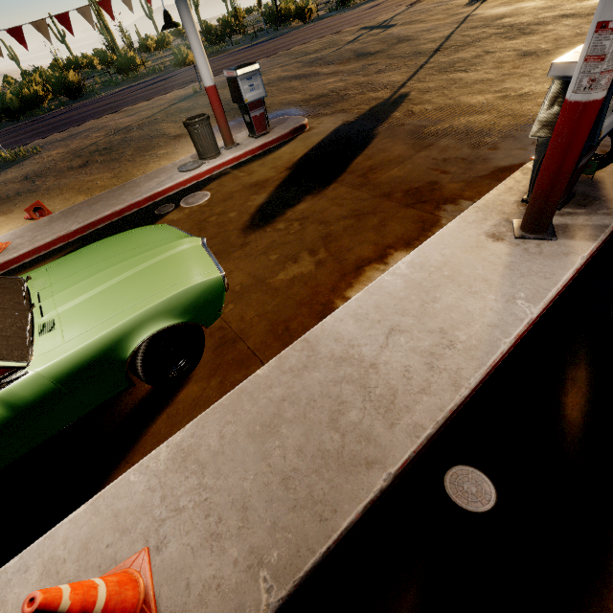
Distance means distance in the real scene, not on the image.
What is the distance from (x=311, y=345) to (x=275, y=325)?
0.72m

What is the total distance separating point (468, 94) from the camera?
8.29 m

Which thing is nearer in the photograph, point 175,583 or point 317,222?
point 175,583

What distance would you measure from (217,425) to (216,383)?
0.62 metres

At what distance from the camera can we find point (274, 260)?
4586 mm

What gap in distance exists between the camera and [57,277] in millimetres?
3379

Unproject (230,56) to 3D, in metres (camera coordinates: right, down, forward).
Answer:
(-5.26, -17.22, 21.16)

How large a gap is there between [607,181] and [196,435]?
5.86 m

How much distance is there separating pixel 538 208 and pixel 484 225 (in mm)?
613

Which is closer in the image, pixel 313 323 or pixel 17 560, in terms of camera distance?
pixel 17 560

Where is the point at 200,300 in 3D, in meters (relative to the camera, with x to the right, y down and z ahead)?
(-1.05, -0.06, 3.05)

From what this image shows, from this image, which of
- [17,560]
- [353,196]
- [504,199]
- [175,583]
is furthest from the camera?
[353,196]

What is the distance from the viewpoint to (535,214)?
343cm

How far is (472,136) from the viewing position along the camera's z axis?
6.43 metres

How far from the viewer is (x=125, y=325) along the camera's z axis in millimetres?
2686

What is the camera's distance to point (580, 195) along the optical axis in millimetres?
3975

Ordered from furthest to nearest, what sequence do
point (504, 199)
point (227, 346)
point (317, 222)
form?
1. point (317, 222)
2. point (504, 199)
3. point (227, 346)

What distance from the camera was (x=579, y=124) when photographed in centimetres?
276

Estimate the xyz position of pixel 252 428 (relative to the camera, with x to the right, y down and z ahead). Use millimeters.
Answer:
(-457, 1031, 2588)

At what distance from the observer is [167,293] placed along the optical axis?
289cm

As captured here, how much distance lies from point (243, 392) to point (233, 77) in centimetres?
783

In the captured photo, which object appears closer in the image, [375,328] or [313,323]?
[375,328]

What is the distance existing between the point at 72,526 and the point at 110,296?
6.13ft
